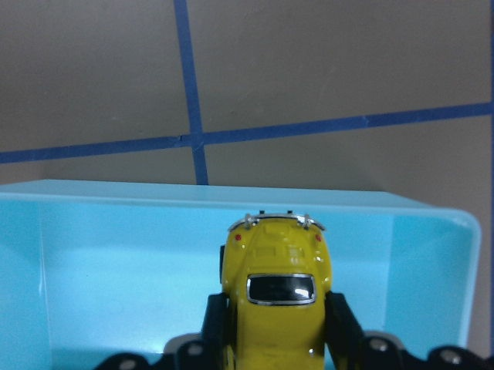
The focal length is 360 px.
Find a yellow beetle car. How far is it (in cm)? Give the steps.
Location: (275, 267)
Edge pixels: (222, 290), (329, 290)
Span in the image = 329 − 222 = 107 px
Actual span ≈ 4.5 cm
Depth = focal length × actual span / span in the image = 360 × 4.5 / 107 = 15.1 cm
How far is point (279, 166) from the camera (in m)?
0.292
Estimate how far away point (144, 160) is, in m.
0.296
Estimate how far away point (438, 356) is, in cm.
10.3
